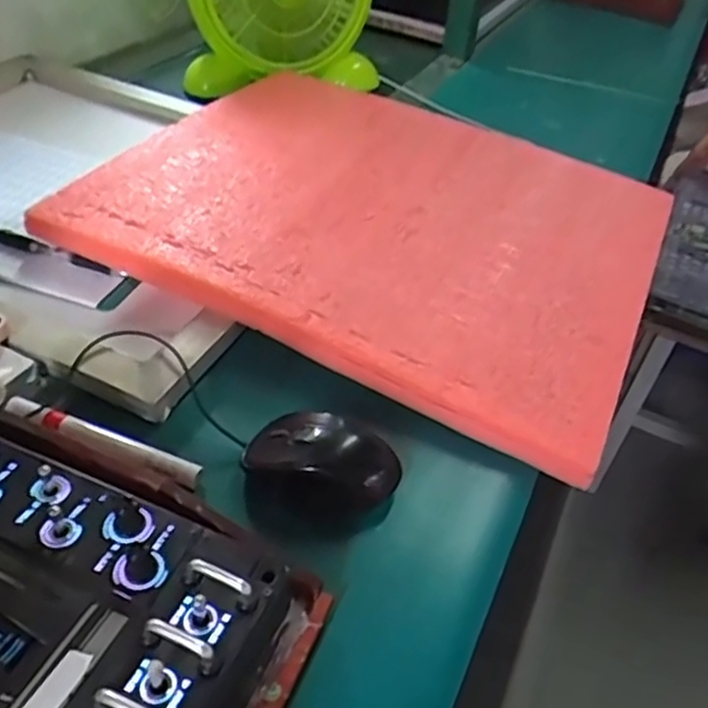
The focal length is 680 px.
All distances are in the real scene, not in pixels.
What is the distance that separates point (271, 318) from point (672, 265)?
754 mm

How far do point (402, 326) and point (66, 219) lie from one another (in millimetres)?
296

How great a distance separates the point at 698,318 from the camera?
102.1 centimetres

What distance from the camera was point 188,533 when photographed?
13.21 inches

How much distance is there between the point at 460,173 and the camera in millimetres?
703

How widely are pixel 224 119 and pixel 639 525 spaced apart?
46.29 inches

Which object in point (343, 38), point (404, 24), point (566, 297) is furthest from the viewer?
point (404, 24)

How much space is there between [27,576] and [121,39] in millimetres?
933

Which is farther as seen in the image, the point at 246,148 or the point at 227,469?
the point at 246,148

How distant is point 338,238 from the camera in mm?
588

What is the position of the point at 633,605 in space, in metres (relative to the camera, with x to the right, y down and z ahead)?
(0.620, 0.557, 1.510)

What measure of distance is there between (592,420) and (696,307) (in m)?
0.64

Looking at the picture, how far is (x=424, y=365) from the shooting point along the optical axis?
496 millimetres

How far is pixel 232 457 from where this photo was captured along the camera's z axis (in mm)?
453

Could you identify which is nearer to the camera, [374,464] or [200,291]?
[374,464]

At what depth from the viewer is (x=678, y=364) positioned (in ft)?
4.55

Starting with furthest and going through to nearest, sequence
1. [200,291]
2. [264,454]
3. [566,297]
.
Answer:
[566,297]
[200,291]
[264,454]

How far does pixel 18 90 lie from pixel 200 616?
792 millimetres

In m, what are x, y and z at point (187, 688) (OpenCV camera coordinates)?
(-0.069, 0.138, 0.282)

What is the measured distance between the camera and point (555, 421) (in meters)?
0.48

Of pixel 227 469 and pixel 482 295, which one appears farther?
pixel 482 295

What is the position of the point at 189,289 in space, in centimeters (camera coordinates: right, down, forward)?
(-12.9, -5.1, 53.6)

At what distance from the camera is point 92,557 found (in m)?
0.32
